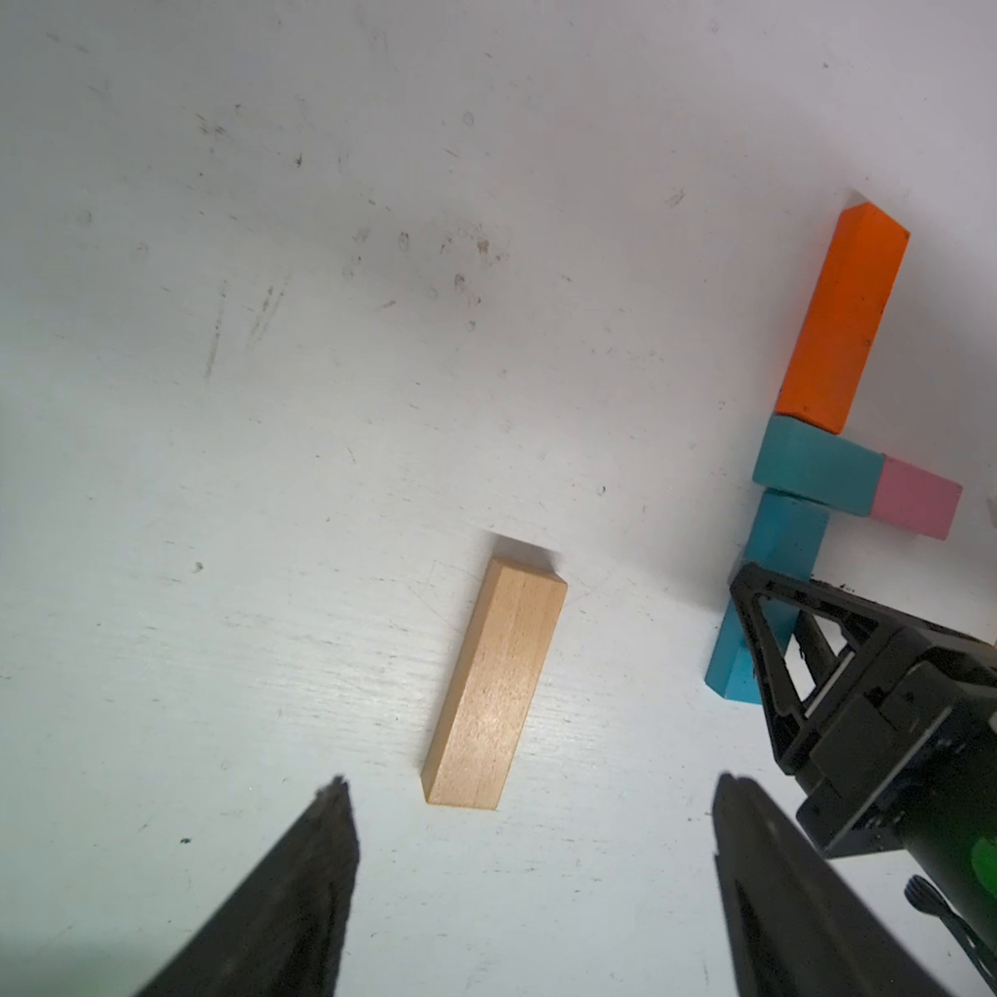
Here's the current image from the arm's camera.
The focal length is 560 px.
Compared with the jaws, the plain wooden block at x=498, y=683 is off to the left.
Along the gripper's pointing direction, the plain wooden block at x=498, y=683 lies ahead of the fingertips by 94 millimeters.
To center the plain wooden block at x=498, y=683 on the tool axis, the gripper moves 18 millimeters to the left and 67 millimeters down.
